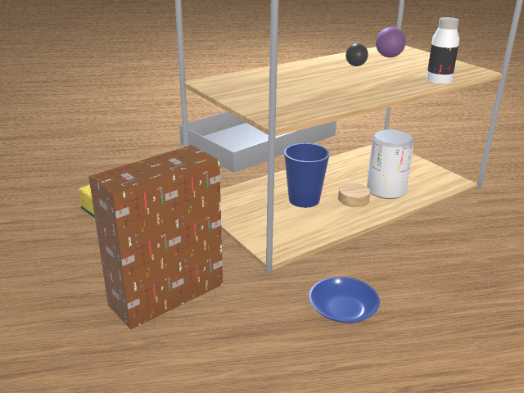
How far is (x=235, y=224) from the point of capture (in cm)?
96.2

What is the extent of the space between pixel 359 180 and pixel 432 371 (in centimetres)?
48.8

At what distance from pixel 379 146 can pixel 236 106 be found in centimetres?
30.1

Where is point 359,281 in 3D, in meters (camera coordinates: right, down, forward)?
(0.138, 0.120, 0.809)

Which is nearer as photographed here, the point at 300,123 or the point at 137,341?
the point at 137,341

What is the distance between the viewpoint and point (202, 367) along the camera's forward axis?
689 millimetres

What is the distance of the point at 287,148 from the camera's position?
100.9 centimetres

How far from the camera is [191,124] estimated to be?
127.3 centimetres

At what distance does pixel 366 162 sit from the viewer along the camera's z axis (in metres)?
1.18

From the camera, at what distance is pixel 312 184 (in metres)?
0.99

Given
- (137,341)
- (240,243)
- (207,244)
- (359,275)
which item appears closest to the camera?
(137,341)

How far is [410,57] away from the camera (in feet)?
3.55

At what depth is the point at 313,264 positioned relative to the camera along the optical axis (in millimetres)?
878

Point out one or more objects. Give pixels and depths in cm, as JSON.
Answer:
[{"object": "bottle", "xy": [444, 51], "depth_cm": 91.9}, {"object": "cylinder", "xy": [354, 195], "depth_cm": 101.5}]

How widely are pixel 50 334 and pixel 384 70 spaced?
0.69 metres

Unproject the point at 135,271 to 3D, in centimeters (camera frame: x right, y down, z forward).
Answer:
(-15.8, 9.3, 71.2)

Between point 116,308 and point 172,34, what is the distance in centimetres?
162.5

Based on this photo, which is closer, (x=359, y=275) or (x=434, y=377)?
(x=434, y=377)
